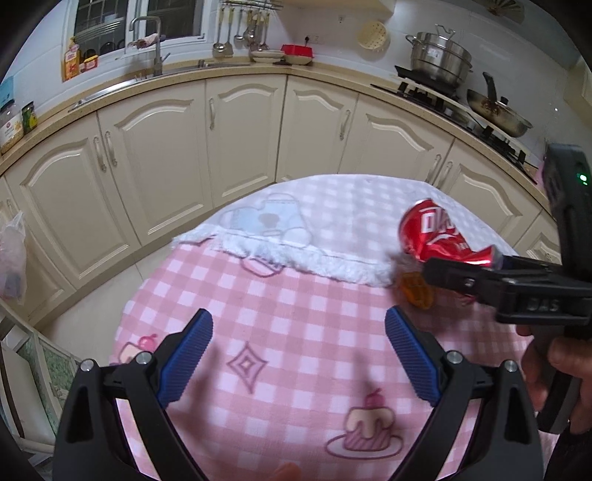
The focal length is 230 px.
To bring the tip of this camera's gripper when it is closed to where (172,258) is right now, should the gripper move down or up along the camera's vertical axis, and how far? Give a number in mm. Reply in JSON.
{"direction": "up", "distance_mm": 25}

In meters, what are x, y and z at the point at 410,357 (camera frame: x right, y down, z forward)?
(0.048, 0.048, 0.081)

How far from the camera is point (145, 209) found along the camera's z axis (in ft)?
2.648

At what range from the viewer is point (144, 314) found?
0.136m

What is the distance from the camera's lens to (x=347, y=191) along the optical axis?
0.888ft

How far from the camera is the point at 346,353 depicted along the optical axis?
0.142 meters

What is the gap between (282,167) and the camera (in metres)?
1.244

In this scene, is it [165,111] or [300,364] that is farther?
[165,111]

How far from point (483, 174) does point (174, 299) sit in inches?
33.93

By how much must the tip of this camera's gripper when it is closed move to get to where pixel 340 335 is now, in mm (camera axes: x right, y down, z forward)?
(30, 28, 21)

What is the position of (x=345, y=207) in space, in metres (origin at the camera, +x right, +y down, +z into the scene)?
(0.053, -0.045, 0.249)

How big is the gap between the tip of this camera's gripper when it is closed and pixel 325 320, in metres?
0.039

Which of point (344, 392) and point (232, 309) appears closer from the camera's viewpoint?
point (344, 392)

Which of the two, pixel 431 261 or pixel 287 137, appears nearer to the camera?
pixel 431 261

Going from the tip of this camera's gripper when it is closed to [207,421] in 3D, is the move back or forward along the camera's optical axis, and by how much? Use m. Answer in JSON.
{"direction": "back", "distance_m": 0.032}

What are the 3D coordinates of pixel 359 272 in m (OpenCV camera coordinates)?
(0.052, 0.021, 0.188)

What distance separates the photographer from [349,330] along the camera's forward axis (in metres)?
0.155

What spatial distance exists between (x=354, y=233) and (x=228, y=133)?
0.912 meters

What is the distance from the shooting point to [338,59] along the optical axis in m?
1.136

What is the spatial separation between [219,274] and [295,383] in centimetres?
9.9

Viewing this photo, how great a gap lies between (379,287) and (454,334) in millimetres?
87

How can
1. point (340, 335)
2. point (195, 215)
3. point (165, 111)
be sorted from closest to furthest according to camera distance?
point (340, 335) → point (165, 111) → point (195, 215)

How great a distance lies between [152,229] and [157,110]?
54.0cm

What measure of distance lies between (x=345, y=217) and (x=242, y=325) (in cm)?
15.2

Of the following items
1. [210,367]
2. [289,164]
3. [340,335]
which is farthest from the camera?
[289,164]

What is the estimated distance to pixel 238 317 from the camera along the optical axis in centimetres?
15.0

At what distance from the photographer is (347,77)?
803 millimetres
